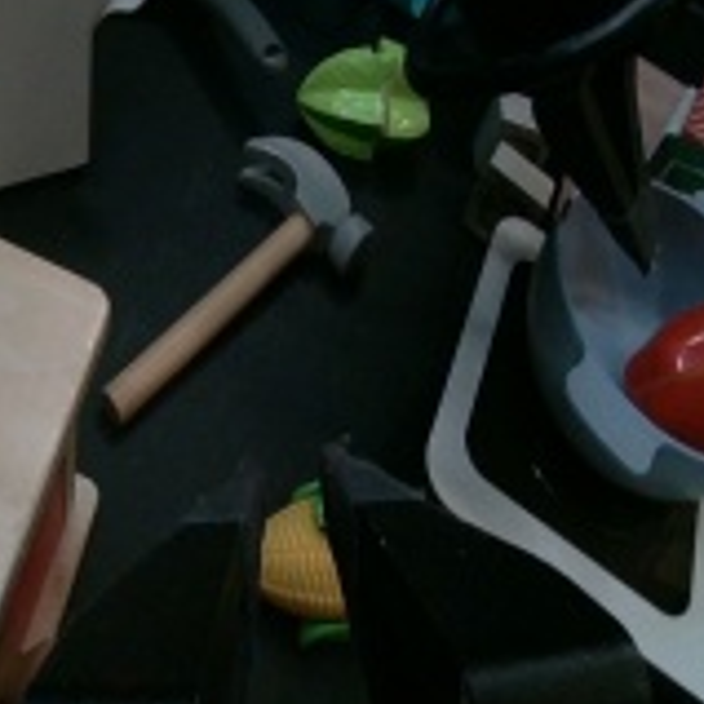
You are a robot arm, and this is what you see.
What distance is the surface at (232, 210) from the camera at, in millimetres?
About 356 millimetres from the camera.

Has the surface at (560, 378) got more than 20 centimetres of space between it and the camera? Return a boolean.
true

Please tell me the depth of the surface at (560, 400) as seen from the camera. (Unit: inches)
Around 10.9 inches.

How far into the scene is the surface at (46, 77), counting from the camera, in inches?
The camera is 11.5 inches from the surface at (46, 77).

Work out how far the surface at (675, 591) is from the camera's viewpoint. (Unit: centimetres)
It's 31.2 centimetres away.

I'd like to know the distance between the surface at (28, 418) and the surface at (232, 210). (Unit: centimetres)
20.5 centimetres

